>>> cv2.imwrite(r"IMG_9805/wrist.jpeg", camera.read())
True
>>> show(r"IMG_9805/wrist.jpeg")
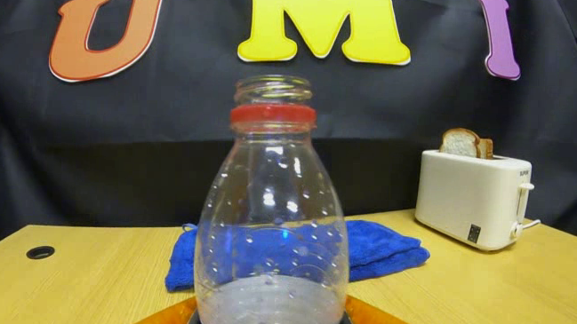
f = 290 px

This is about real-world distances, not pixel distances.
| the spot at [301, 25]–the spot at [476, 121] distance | 416 mm. |
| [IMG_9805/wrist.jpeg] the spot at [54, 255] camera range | 301 mm. |
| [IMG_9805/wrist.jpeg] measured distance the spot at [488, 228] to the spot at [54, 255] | 647 mm. |
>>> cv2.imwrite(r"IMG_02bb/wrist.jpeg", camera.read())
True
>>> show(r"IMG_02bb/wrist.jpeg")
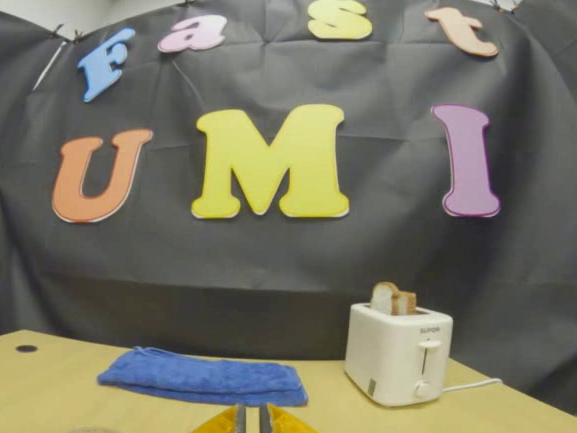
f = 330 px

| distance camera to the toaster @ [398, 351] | 402 mm. |
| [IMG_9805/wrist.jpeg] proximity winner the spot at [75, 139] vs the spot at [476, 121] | The spot at [75, 139]. |
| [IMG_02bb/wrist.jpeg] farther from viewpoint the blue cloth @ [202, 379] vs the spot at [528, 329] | The spot at [528, 329]. |
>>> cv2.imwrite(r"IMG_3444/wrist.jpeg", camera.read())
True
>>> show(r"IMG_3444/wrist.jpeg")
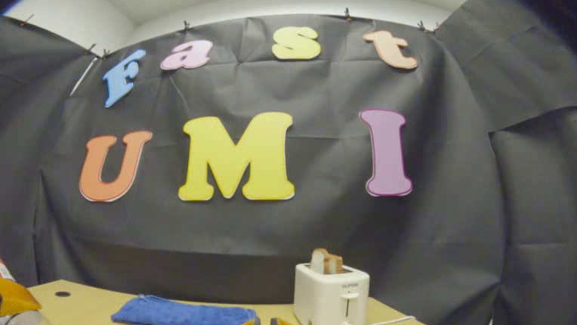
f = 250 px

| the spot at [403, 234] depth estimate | 600 mm. |
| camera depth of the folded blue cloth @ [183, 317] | 404 mm. |
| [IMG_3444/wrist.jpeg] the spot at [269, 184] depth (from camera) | 671 mm. |
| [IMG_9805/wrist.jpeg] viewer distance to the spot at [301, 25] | 453 mm. |
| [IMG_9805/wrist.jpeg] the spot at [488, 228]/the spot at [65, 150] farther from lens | The spot at [65, 150]. |
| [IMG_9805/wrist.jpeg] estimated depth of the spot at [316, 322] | 90 mm. |
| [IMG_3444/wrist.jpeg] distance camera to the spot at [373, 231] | 617 mm. |
